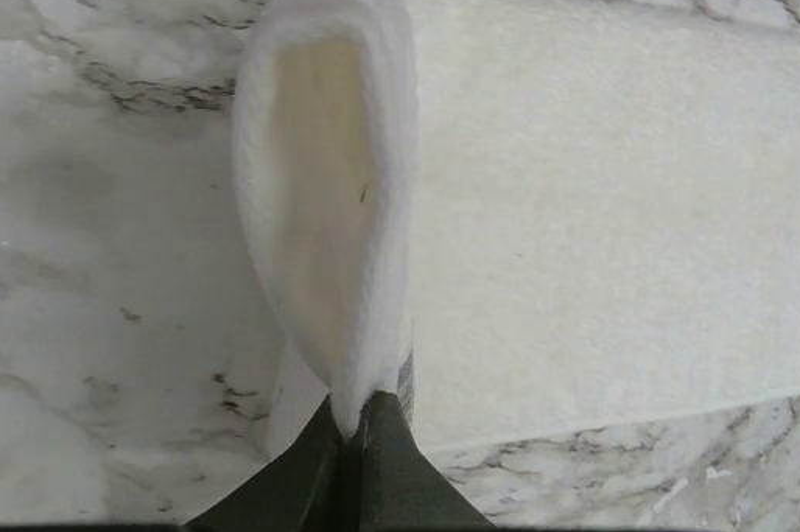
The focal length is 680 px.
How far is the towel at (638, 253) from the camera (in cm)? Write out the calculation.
Real size ≈ 15.9 cm
Edge pixels: (638, 8), (638, 420)
Size in the image = 420 - 8 = 412 px
Distance = focal length · real size / size in the image = 680 · 15.9 / 412 = 26.2 cm
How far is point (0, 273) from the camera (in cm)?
18.1
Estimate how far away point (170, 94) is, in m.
0.185
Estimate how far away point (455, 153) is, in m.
0.218
